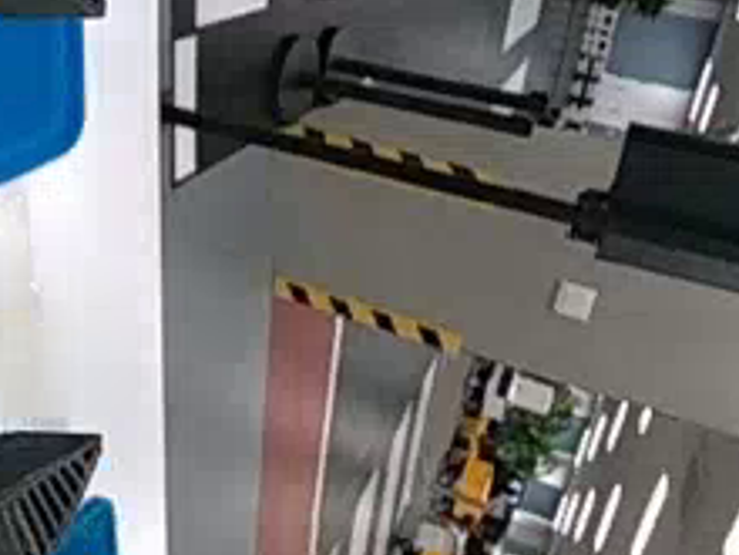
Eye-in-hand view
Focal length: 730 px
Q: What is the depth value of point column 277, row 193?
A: 2.80 m
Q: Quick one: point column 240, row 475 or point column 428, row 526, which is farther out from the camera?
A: point column 428, row 526
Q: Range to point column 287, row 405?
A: 3.65 m
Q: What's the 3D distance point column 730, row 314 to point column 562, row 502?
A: 9.32 m
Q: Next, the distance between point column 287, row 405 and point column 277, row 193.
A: 1.28 m
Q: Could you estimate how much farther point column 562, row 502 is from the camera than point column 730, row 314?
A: 8.60 m
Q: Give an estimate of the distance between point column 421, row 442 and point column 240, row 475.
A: 5.46 m
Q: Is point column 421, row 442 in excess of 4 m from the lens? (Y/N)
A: Y
